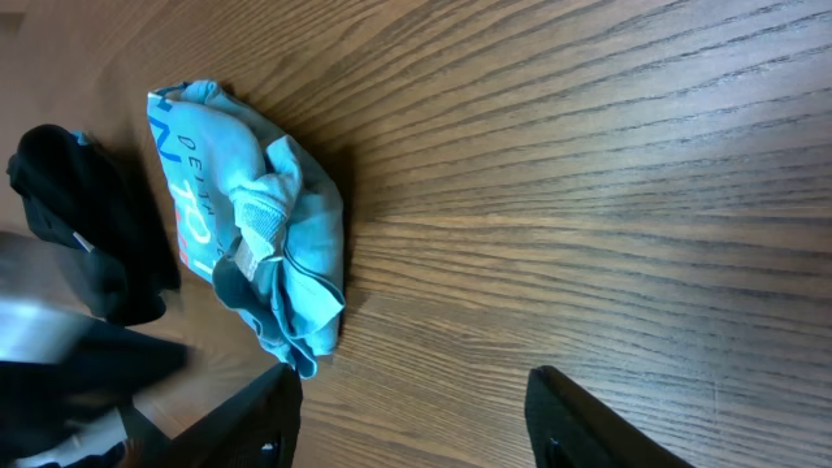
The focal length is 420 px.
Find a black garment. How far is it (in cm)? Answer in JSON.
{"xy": [68, 182], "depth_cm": 46.3}
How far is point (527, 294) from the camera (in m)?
0.22
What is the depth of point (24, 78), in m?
0.85
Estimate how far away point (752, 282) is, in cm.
15.7
